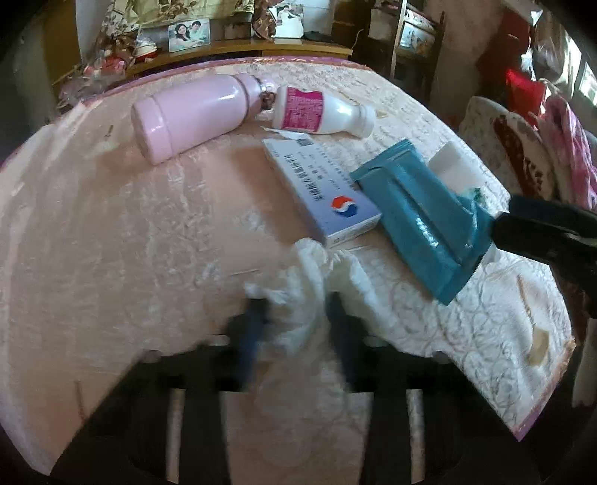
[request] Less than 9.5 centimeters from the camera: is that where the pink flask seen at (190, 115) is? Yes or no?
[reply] no
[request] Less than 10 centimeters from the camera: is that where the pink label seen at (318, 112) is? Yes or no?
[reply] no
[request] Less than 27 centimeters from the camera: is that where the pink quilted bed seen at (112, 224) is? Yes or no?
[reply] yes
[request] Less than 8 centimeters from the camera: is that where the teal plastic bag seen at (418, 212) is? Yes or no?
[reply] no
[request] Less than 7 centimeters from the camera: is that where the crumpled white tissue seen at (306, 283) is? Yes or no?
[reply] no
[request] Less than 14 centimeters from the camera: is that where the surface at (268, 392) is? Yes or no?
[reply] yes
